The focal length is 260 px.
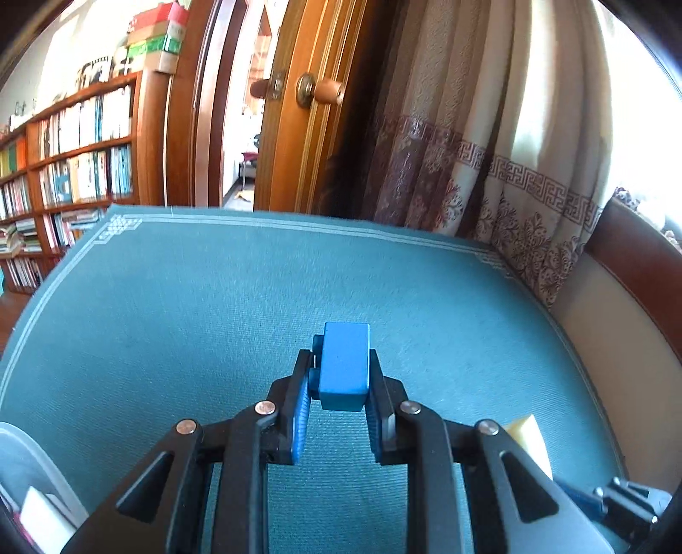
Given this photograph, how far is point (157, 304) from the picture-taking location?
0.209 m

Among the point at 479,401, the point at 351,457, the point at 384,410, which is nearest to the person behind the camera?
the point at 384,410

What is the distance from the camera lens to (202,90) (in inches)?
28.86

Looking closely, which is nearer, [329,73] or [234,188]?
[329,73]

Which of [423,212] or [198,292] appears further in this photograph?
[423,212]

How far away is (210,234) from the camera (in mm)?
314

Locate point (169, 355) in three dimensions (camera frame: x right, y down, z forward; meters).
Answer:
(-0.134, 0.051, 0.174)

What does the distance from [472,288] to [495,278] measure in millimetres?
89

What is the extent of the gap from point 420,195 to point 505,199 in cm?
18.9

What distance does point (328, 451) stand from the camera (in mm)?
149

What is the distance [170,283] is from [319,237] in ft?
0.668

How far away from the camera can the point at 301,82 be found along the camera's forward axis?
341mm

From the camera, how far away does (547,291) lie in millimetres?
345

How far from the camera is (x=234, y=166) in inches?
92.88

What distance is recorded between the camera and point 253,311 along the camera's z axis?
9.09 inches

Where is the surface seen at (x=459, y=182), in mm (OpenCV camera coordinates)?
(242, -213, 442)

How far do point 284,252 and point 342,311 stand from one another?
0.113 m
